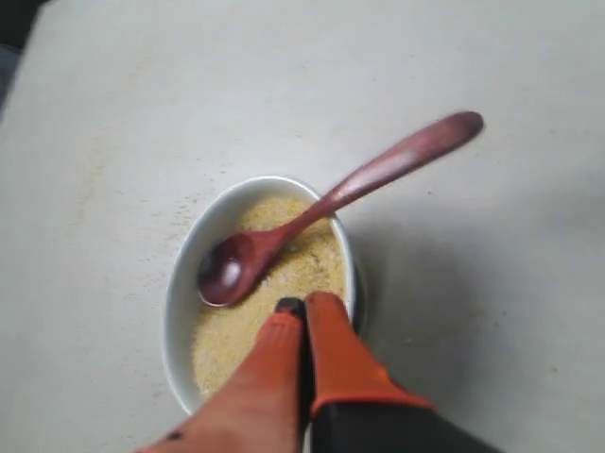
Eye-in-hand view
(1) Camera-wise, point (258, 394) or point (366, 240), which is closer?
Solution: Between point (258, 394) and point (366, 240), the one that comes first in depth is point (258, 394).
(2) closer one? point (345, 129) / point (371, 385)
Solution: In the comparison between point (345, 129) and point (371, 385), the closer to the camera is point (371, 385).
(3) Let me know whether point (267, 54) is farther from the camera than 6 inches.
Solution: yes
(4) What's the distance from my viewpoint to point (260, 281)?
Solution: The camera sees point (260, 281) at a depth of 9 inches.
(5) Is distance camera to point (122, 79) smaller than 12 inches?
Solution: no
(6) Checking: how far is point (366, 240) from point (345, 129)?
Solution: In the real scene, point (366, 240) and point (345, 129) are separated by 3 inches, point to point.
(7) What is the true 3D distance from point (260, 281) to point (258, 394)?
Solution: A straight line from point (260, 281) to point (258, 394) would be 7 inches long.
